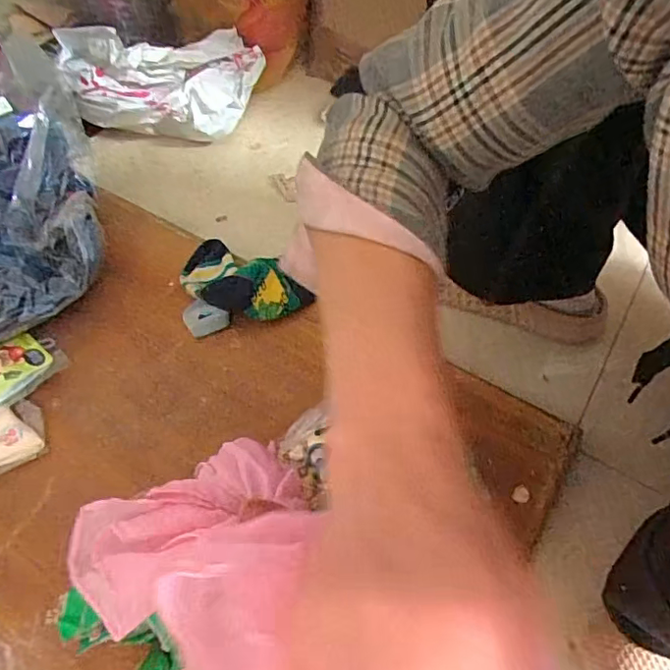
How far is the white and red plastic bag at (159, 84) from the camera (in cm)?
80.7
